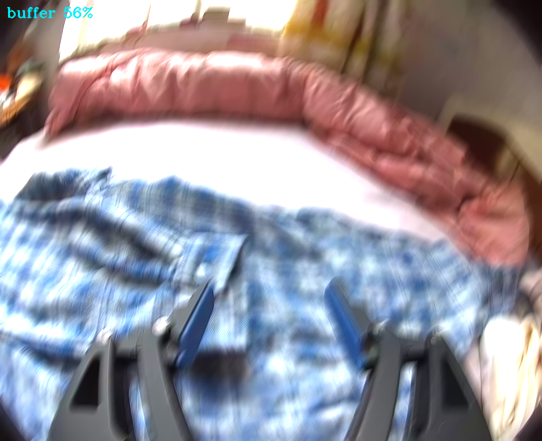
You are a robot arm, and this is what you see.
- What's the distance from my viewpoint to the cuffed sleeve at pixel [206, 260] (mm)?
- About 177 millimetres from the camera.
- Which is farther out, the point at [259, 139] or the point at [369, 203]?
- Looks like the point at [259, 139].
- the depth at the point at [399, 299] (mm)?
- 199 millimetres from the camera.
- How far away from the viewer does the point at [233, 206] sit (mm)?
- Around 223 millimetres.
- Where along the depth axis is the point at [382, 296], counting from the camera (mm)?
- Its depth is about 199 millimetres.
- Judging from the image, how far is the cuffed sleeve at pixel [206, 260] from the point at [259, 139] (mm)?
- Somewhere around 368 millimetres.
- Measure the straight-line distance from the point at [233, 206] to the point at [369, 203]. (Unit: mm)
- I'd say 248 millimetres.
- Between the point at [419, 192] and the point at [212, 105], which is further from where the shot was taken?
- I think the point at [212, 105].
